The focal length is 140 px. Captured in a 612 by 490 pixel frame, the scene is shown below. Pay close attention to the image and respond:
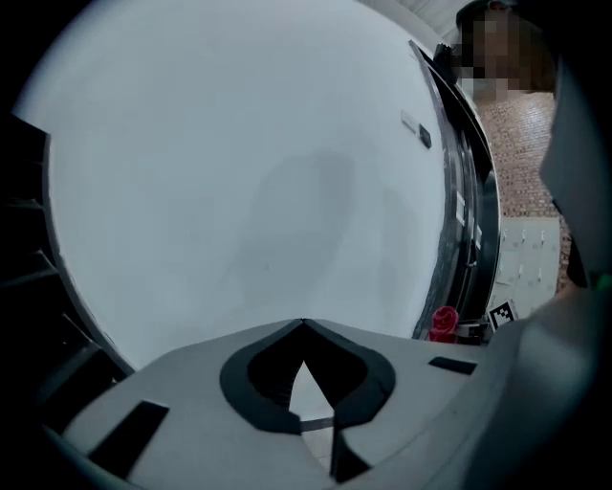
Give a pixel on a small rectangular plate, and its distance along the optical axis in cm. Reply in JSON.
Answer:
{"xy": [417, 129], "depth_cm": 41.6}

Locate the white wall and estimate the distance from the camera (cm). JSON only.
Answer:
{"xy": [239, 182], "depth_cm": 26.8}

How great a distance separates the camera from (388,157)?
0.374 metres

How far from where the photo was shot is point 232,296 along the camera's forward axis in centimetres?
27.1

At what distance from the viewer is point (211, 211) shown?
0.256m

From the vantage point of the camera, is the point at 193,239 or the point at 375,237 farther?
the point at 375,237

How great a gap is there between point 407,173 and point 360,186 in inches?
8.91

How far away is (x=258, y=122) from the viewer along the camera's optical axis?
0.270 m

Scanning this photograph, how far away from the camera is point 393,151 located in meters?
0.380

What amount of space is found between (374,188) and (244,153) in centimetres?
33.2

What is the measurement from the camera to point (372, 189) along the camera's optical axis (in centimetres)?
35.6

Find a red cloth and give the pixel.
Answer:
[444, 323]

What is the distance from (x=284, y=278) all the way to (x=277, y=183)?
7.92 inches

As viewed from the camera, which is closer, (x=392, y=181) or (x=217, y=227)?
(x=217, y=227)

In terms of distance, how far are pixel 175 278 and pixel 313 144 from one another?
16.89 inches

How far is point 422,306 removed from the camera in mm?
433

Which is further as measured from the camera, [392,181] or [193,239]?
[392,181]

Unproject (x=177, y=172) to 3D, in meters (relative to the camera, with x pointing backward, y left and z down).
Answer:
(-0.229, 0.272, -0.147)

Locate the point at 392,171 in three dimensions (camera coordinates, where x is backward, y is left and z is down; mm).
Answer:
(-378, -265, -214)

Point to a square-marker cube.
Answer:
(500, 313)

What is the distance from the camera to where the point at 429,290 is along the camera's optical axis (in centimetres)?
43.1
